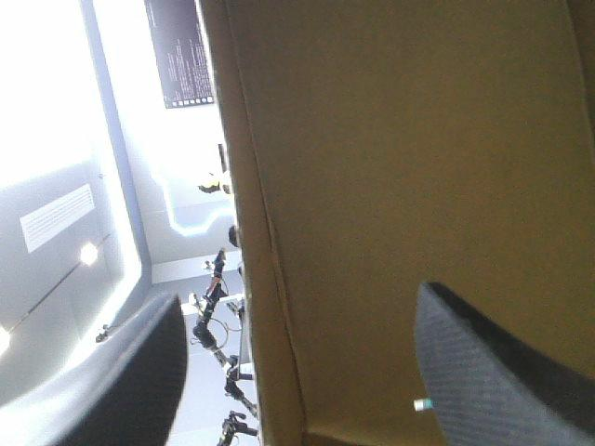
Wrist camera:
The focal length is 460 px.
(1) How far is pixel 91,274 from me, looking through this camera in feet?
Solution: 14.1
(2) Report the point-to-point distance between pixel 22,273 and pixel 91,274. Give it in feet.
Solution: 3.6
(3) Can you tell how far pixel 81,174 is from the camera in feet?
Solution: 14.0
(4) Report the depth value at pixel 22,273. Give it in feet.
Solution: 10.5
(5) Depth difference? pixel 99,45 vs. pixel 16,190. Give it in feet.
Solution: 5.3
